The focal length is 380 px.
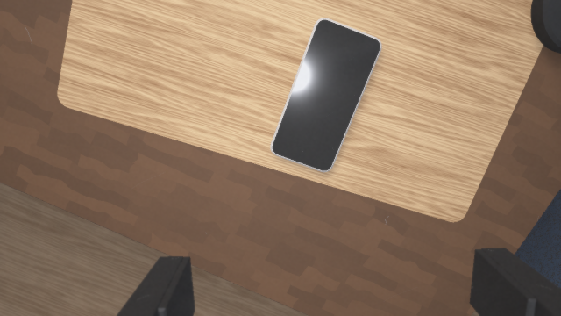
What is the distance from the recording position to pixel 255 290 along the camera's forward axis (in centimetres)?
44.0

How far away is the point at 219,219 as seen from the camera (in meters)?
0.419

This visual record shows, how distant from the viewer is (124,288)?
1.402 meters

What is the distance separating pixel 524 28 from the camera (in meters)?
0.369

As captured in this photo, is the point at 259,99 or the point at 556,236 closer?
the point at 259,99

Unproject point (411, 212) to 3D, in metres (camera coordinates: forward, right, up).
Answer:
(0.417, 0.146, -0.061)

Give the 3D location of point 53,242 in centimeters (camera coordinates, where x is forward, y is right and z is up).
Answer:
(135.7, -82.0, -30.6)

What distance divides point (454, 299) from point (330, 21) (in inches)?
13.67

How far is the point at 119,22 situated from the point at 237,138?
0.530 feet

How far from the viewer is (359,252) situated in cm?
42.8

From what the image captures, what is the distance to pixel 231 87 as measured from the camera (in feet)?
1.257

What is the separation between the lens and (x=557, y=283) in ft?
2.032

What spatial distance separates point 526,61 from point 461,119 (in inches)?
3.25

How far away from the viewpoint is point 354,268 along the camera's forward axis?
433 millimetres

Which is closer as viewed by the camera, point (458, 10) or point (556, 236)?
point (458, 10)

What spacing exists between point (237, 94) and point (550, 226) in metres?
0.639

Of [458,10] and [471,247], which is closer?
[458,10]
